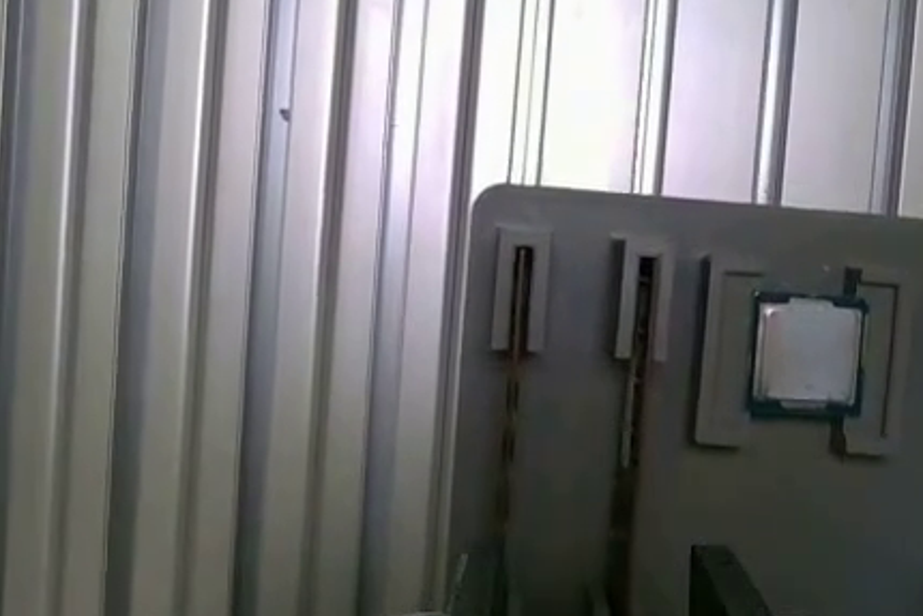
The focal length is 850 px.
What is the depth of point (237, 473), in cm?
26.9
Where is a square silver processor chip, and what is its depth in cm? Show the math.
Position in the image: (806, 338)
Opposite edges: (803, 406), (812, 299)
Span in pixels = √((812 - 803)² + (406 - 299)²) = 107 px
Physical span ≈ 3.3 cm
Distance = focal length × physical span / span in pixels = 850 × 3.3 / 107 = 26.2 cm
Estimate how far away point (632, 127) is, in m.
0.271
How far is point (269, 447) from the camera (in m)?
0.270
